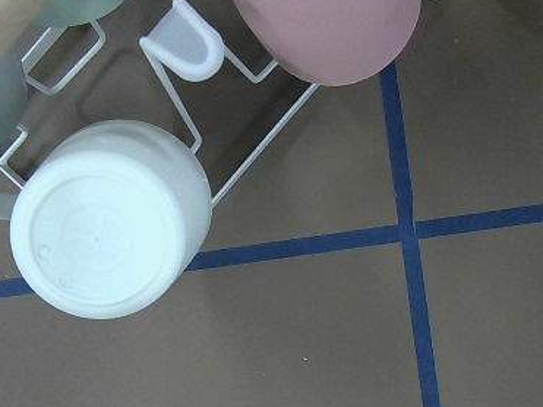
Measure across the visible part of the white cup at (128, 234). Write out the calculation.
True span ≈ 5.7 cm
Edges: (43, 163), (178, 275)
Span in pixels = √((178 − 43)² + (275 − 163)²) = 175 px
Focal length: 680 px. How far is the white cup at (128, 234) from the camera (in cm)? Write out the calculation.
Depth = focal length × true span ÷ span in pixels = 680 × 5.7 ÷ 175 = 22.1 cm
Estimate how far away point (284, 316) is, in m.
0.385
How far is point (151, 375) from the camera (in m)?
0.389
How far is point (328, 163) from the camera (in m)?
0.379
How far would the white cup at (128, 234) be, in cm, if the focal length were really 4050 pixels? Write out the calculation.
Depth = focal length × true span ÷ span in pixels = 4050 × 5.7 ÷ 175 = 131.9 cm
